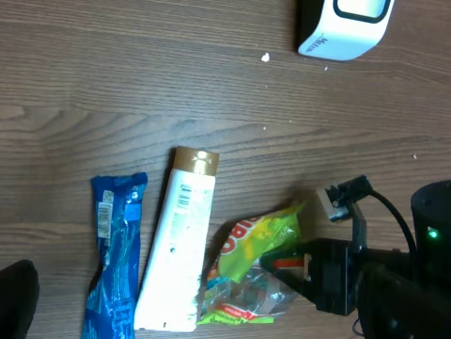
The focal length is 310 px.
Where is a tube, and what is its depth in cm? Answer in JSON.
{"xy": [166, 306], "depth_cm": 34.3}
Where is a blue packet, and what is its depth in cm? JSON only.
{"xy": [118, 191], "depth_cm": 31.9}
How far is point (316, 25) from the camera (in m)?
0.348
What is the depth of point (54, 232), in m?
0.330
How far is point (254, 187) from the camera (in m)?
0.385
